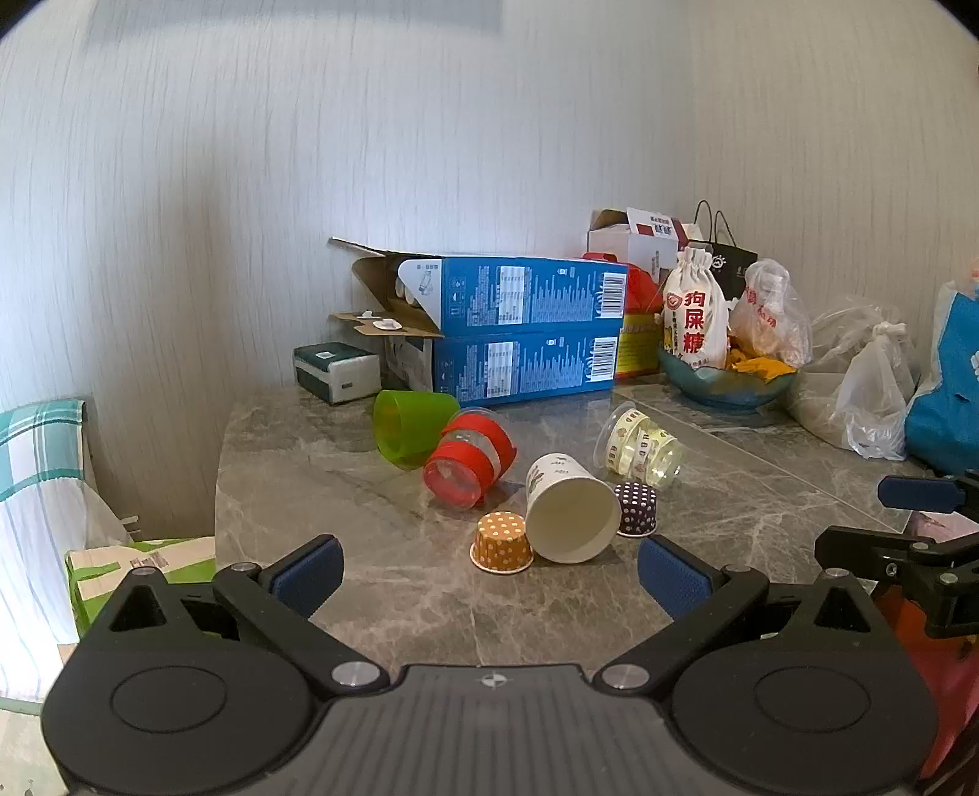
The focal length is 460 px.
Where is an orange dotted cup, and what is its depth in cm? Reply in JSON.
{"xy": [501, 548], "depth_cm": 31.9}
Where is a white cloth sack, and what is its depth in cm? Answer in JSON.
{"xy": [695, 308], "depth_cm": 61.0}
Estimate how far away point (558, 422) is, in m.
0.59
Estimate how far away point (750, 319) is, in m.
0.62
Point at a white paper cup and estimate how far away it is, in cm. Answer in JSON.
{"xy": [573, 509], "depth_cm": 32.1}
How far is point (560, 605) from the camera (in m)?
0.29
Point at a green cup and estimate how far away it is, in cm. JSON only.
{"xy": [409, 421], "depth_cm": 45.4}
